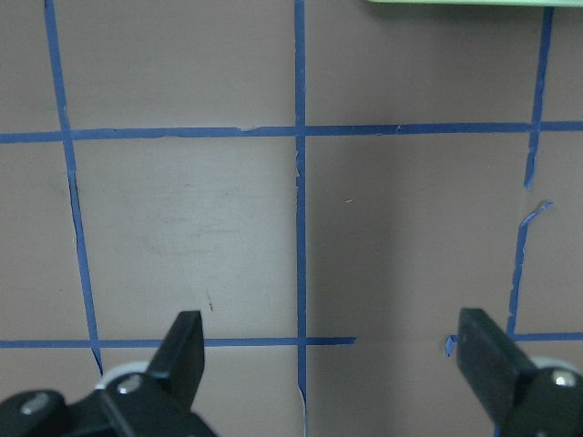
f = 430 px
depth reading for the spot at (109,350) = 48.9 cm
the spot at (289,342) to the spot at (365,352) dist = 8.9 cm
distance camera to the spot at (289,342) = 48.7 cm
depth order the spot at (365,352) vs the spot at (230,99) - farther = the spot at (365,352)
the spot at (62,251) camera distance = 46.0 cm
spatial distance the spot at (109,350) to the spot at (186,18) = 36.9 cm
